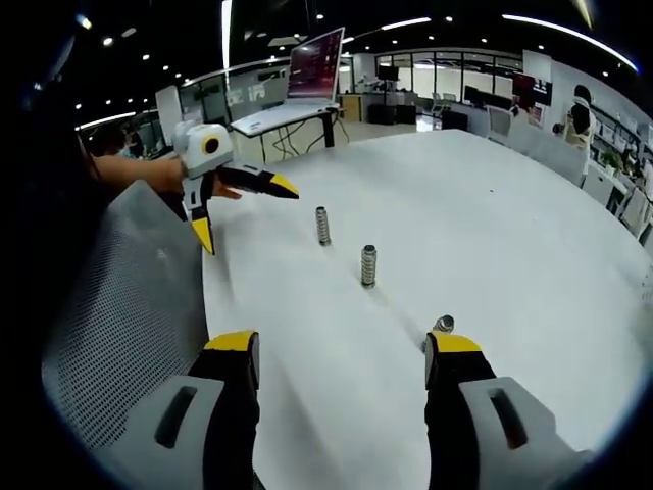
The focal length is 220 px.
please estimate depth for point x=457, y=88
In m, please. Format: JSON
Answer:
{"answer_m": 3.806}
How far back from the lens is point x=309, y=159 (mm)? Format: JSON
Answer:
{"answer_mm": 613}
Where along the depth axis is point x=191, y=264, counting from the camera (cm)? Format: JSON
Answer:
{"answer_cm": 30.5}
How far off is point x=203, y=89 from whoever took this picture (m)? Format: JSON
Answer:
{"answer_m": 3.648}
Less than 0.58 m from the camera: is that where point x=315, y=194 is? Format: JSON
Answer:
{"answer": true}
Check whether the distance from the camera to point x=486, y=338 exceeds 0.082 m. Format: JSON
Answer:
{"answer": true}
